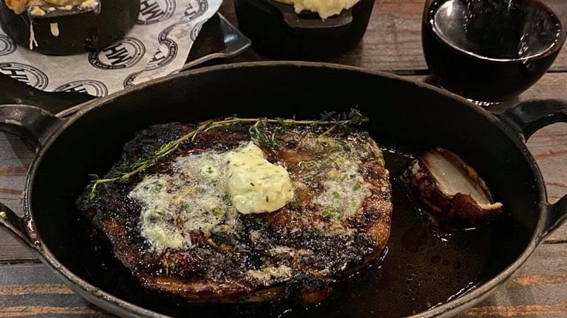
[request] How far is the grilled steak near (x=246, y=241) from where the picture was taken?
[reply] roughly 44.6 centimeters
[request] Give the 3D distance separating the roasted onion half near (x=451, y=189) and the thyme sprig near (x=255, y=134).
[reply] roughly 11.6 centimeters
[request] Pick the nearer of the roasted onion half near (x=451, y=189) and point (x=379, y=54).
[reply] the roasted onion half near (x=451, y=189)
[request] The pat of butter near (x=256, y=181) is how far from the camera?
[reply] roughly 45.0 centimeters
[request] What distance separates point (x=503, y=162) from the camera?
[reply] roughly 49.3 centimeters
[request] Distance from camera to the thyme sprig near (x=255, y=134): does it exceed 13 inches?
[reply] yes
